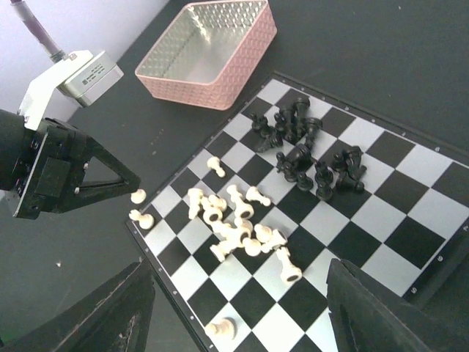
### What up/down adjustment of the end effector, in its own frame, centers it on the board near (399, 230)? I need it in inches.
2.7 inches down

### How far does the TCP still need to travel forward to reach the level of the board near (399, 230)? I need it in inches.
about 4.8 inches

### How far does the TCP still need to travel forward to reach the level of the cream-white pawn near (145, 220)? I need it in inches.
about 8.0 inches

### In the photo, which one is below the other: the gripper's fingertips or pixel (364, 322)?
pixel (364, 322)

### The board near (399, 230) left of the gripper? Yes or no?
no

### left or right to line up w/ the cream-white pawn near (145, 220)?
left

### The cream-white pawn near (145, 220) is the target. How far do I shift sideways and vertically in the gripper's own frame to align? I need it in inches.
4.2 inches to the left, then 4.7 inches down

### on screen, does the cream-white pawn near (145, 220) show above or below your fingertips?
above

